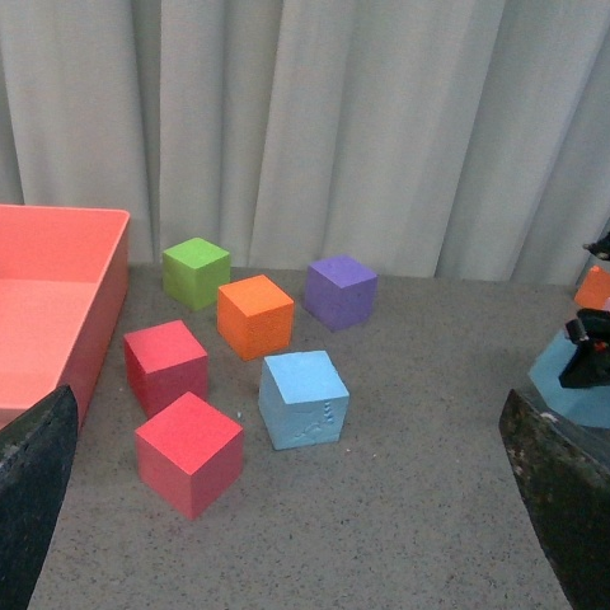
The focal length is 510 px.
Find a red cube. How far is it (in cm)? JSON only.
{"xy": [189, 445], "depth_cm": 37.5}
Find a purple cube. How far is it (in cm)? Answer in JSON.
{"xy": [342, 286], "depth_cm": 57.7}
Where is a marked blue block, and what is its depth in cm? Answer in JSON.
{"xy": [303, 393], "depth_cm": 42.8}
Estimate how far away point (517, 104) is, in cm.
60.9
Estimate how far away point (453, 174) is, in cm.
65.1
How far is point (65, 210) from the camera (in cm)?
60.5
